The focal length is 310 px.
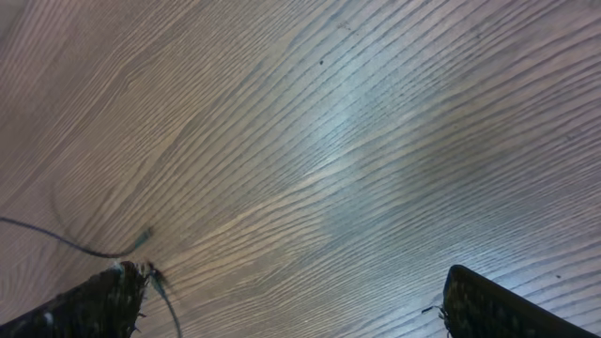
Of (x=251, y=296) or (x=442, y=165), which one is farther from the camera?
(x=251, y=296)

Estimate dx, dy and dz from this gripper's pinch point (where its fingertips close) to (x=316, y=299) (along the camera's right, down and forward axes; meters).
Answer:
(0.021, 0.110, 0.238)

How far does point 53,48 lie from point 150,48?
15.5 centimetres

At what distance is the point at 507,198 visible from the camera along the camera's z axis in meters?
0.257

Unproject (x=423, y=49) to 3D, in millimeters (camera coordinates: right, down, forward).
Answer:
(107, -100, 257)

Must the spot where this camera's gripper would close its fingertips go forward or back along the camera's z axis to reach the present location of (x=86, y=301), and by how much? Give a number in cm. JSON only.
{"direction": "back", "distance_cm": 2.7}

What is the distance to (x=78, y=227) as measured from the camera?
43.4 cm

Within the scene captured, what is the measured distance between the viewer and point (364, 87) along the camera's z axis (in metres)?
0.277

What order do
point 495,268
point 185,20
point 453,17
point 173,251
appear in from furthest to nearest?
1. point 173,251
2. point 185,20
3. point 495,268
4. point 453,17

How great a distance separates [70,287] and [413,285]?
1.630 feet

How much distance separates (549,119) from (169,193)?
385 millimetres

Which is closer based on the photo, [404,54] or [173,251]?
[404,54]

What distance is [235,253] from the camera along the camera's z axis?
0.356m

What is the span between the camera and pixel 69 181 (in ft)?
1.386

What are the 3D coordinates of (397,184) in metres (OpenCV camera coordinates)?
(0.093, 0.016, 0.284)

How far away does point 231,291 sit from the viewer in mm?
368

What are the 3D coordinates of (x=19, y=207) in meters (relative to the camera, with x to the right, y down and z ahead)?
(-0.432, 0.061, 0.468)

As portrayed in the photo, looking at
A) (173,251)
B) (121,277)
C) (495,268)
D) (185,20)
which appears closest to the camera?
(121,277)

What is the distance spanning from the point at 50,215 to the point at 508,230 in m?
0.582

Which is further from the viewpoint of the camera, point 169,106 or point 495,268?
point 169,106

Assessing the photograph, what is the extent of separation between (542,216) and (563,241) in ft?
0.087

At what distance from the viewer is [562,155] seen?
23.9cm

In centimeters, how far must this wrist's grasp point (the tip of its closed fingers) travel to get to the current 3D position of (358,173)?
20.9

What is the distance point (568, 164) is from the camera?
23.9 cm

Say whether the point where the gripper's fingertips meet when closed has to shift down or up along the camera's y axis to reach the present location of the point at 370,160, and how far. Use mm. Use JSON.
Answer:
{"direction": "up", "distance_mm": 42}

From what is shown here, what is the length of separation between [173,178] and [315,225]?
0.181 meters

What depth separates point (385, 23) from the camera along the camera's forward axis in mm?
263
